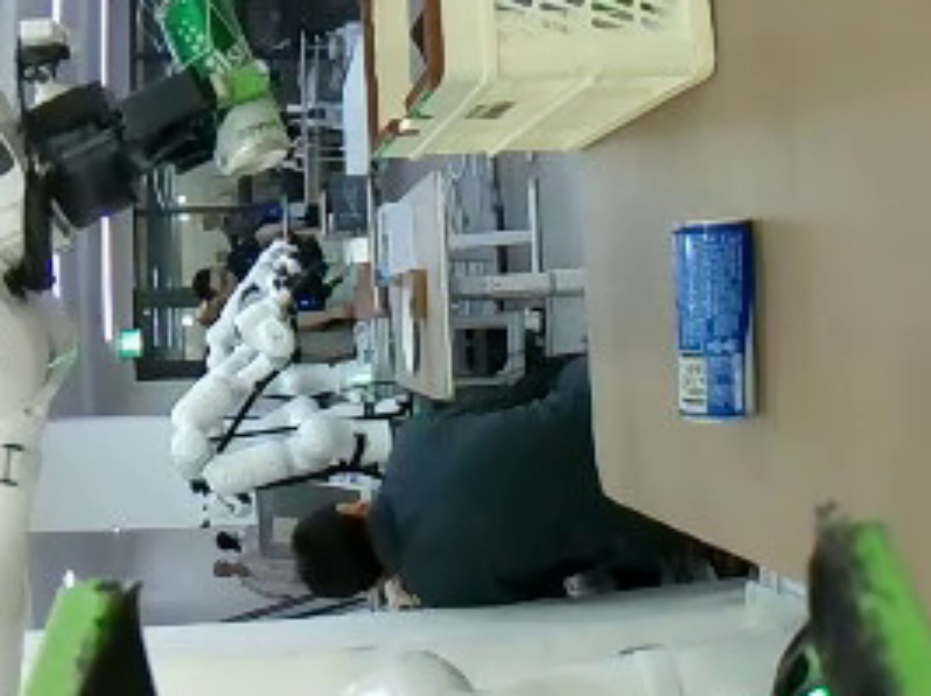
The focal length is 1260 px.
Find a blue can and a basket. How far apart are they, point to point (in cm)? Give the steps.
Blue can: at (715, 253), depth ~ 81.0 cm
Basket: at (537, 1), depth ~ 84.8 cm
Difference across the image ~ 20.5 cm
Depth difference = 84.8 - 81.0 = 3.8 cm
Distance = sqrt(difference across the image**2 + depth difference**2) = sqrt(20.5**2 + 3.8**2) = 20.8 cm
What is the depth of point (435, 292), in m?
3.119
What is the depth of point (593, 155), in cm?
119.5
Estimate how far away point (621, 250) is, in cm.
112.8
